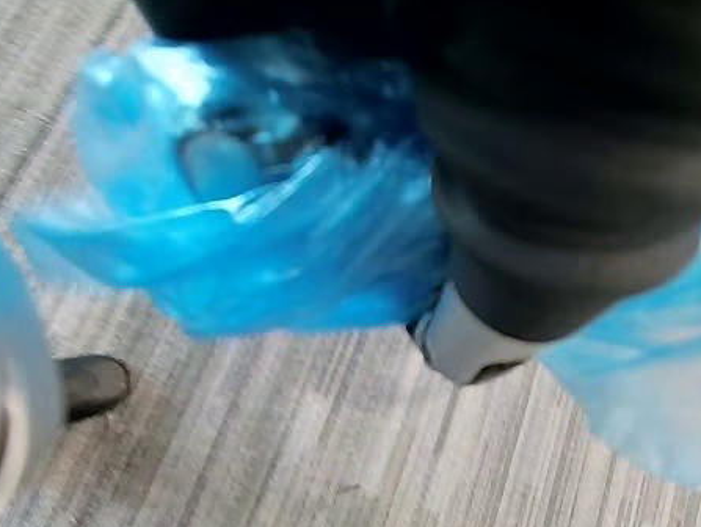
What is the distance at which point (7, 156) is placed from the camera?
1.761ft

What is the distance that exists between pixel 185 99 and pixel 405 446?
25.29 inches

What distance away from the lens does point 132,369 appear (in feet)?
1.761

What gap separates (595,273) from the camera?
0.058 m

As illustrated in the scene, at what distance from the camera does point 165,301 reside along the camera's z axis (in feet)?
0.293

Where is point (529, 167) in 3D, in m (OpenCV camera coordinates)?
(0.020, -0.011, 0.053)

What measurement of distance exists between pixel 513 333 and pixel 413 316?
0.076 ft

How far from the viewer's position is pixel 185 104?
0.243 feet

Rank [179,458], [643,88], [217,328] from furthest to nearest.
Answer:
[179,458] > [217,328] > [643,88]

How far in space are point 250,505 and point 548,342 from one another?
55.8cm

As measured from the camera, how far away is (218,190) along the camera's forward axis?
8.0 centimetres

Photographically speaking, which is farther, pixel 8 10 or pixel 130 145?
pixel 8 10

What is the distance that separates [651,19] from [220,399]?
0.581 meters

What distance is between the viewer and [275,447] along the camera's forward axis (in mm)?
574

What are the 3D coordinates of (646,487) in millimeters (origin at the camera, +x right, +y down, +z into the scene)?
(562, 422, 814)

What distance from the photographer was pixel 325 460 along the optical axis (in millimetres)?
594

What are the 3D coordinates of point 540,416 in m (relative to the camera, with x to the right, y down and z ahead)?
(0.320, 0.256, 0.750)

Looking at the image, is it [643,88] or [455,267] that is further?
[455,267]

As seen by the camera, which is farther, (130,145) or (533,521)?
(533,521)

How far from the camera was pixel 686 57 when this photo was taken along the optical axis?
40 mm

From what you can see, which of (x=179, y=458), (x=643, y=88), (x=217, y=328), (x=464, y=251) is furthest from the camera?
(x=179, y=458)

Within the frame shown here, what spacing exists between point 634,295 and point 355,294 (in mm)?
46

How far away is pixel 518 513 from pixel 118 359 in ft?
2.021
